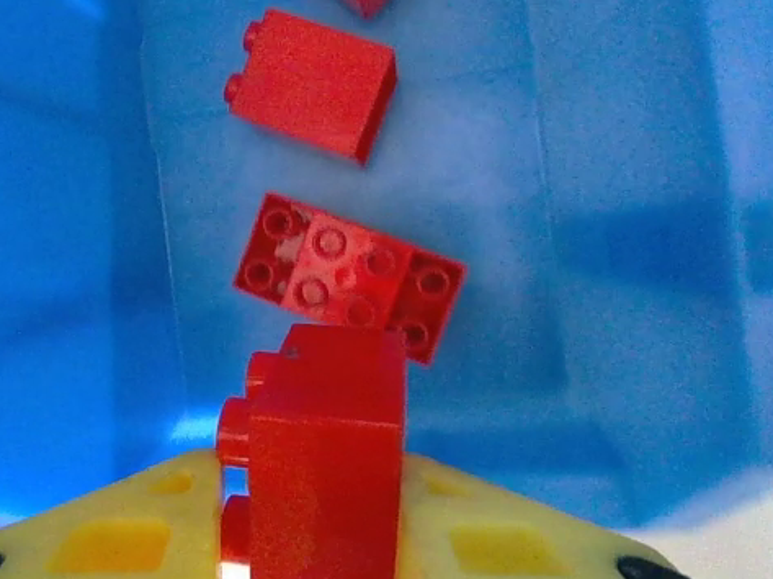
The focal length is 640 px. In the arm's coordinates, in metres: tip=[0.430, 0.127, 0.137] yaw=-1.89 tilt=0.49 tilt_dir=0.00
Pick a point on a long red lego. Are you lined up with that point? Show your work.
Long red lego: pixel (316, 264)
Going straight down, the gripper lands at: (310, 485)
Error right in the picture ~ -0.013 m
Error up in the picture ~ 0.030 m
Picture right, in the arm's axes = (cos(yaw), sin(yaw)) = (cos(-1.89), sin(-1.89)) = (-0.314, -0.949)
Picture up, in the arm's axes = (-sin(yaw), cos(yaw)) = (0.949, -0.314)
Move = error right * picture right + error up * picture up = -0.013 * (-0.314, -0.949) + 0.030 * (0.949, -0.314) = (0.033, 0.003) m
Target = tip + move = (0.430, 0.127) + (0.033, 0.003) = (0.463, 0.130) m
Distance to move = sqrt(0.033**2 + 0.003**2) = 0.033 m
Lined up (within 0.02 m)? 0.033 >= 0.02, so no
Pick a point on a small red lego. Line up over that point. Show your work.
Small red lego: pixel (316, 84)
Going straight down, the gripper lands at: (310, 485)
Error right in the picture ~ -0.013 m
Error up in the picture ~ 0.081 m
Picture right, in the arm's axes = (cos(yaw), sin(yaw)) = (cos(-1.89), sin(-1.89)) = (-0.314, -0.949)
Picture up, in the arm's axes = (-sin(yaw), cos(yaw)) = (0.949, -0.314)
Move = error right * picture right + error up * picture up = -0.013 * (-0.314, -0.949) + 0.081 * (0.949, -0.314) = (0.081, -0.013) m
Target = tip + move = (0.430, 0.127) + (0.081, -0.013) = (0.511, 0.114) m
Distance to move = sqrt(0.081**2 + (-0.013)**2) = 0.082 m
Lined up to begin with (within 0.02 m)? 0.082 >= 0.02, so no
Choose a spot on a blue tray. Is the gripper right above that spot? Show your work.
Blue tray: pixel (36, 182)
Going straight down, the gripper lands at: (310, 485)
Error right in the picture ~ -0.074 m
Error up in the picture ~ 0.050 m
Picture right, in the arm's axes = (cos(yaw), sin(yaw)) = (cos(-1.89), sin(-1.89)) = (-0.314, -0.949)
Picture up, in the arm's axes = (-sin(yaw), cos(yaw)) = (0.949, -0.314)
Move = error right * picture right + error up * picture up = -0.074 * (-0.314, -0.949) + 0.050 * (0.949, -0.314) = (0.071, 0.055) m
Target = tip + move = (0.430, 0.127) + (0.071, 0.055) = (0.501, 0.182) m
Distance to move = sqrt(0.071**2 + 0.055**2) = 0.090 m
Lined up (within 0.02 m)? 0.090 >= 0.02, so no
